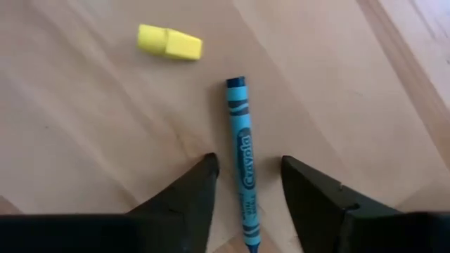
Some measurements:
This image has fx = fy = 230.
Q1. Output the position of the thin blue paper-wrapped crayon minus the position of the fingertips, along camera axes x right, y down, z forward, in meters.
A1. (-0.006, -0.008, -0.020)

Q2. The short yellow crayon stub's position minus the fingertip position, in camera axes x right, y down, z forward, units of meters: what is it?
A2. (-0.030, -0.046, -0.034)

